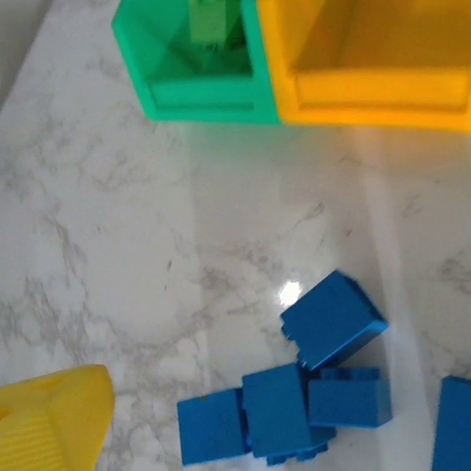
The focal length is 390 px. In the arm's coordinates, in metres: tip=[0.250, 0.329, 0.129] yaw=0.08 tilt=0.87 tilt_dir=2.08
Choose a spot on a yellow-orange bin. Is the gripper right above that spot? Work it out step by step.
Yellow-orange bin: pixel (357, 73)
Where the gripper would land: (399, 381)
Error right in the picture: about 0.004 m
Error up in the picture: about 0.147 m
Picture right, in the arm's axes = (cos(yaw), sin(yaw)) = (cos(0.08), sin(0.08)) = (0.997, 0.080)
Picture up, in the arm's axes = (-sin(yaw), cos(yaw)) = (-0.080, 0.997)
Move = error right * picture right + error up * picture up = 0.004 * (0.997, 0.080) + 0.147 * (-0.080, 0.997) = (-0.008, 0.147) m
Target = tip + move = (0.250, 0.329) + (-0.008, 0.147) = (0.242, 0.476) m
Distance to move = sqrt((-0.008)^2 + 0.147^2) = 0.147 m
Lined up (within 0.02 m)? 0.147 >= 0.02, so no
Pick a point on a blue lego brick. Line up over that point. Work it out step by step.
Blue lego brick: pixel (213, 424)
Where the gripper would land: (399, 381)
Error right in the picture: about -0.088 m
Error up in the picture: about -0.020 m
Picture right, in the arm's axes = (cos(yaw), sin(yaw)) = (cos(0.08), sin(0.08)) = (0.997, 0.080)
Picture up, in the arm's axes = (-sin(yaw), cos(yaw)) = (-0.080, 0.997)
Move = error right * picture right + error up * picture up = -0.088 * (0.997, 0.080) + (-0.020) * (-0.080, 0.997) = (-0.086, -0.027) m
Target = tip + move = (0.250, 0.329) + (-0.086, -0.027) = (0.164, 0.302) m
Distance to move = sqrt((-0.086)^2 + (-0.027)^2) = 0.090 m
Lined up to begin with (within 0.02 m)? 0.090 >= 0.02, so no
